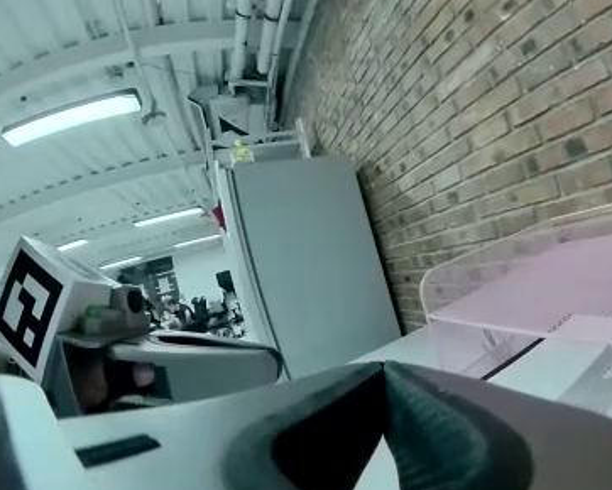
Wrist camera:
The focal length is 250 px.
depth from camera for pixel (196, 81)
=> 82.1 in
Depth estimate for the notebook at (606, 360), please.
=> 4.4 in
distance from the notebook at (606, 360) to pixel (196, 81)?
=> 110.6 in
